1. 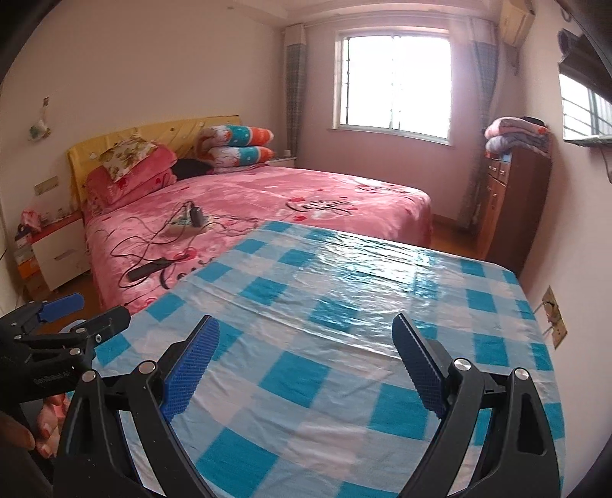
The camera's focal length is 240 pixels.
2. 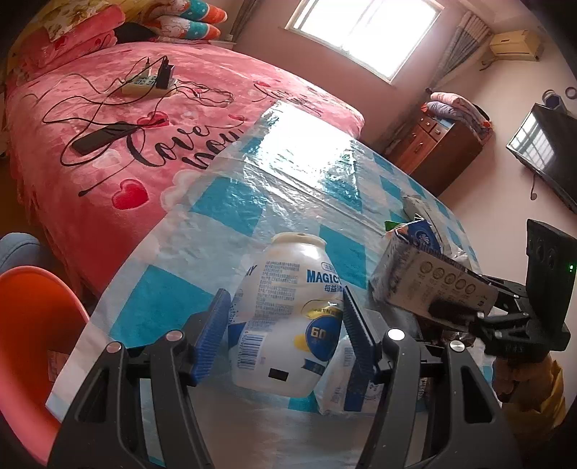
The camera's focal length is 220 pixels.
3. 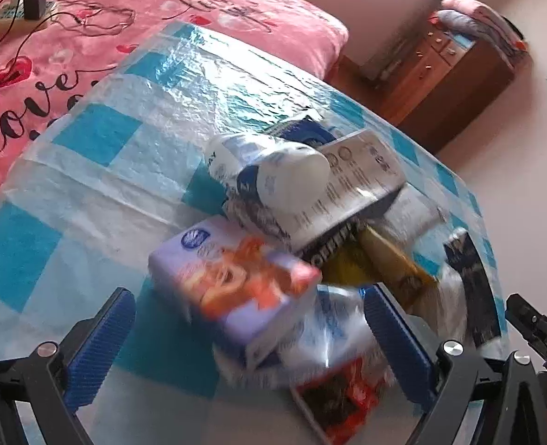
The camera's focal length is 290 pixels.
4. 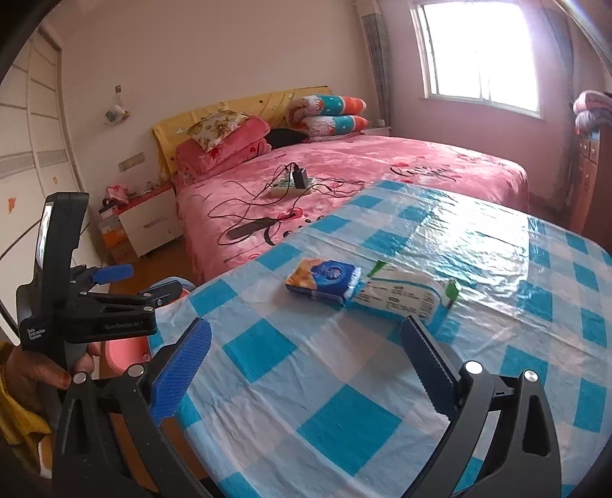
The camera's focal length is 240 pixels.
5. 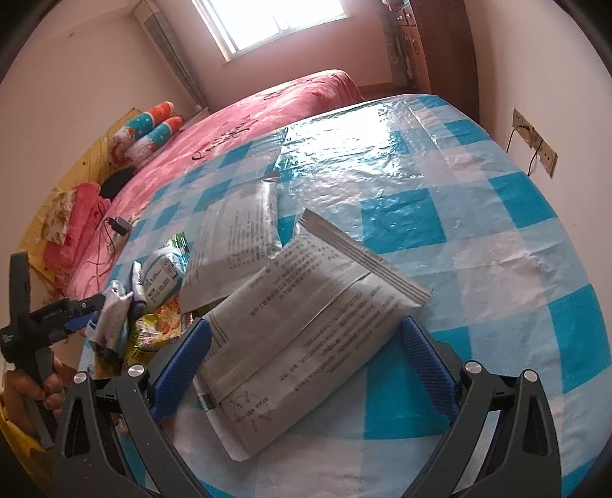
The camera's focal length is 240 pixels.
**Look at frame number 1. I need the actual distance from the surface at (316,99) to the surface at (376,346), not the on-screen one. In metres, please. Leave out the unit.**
3.14

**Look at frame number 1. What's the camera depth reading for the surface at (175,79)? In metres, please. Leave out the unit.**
1.59

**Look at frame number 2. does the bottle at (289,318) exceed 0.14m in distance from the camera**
No

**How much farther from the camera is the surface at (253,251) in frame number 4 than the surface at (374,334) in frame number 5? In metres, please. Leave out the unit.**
0.43

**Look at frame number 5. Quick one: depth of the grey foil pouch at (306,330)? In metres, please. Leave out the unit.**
0.12

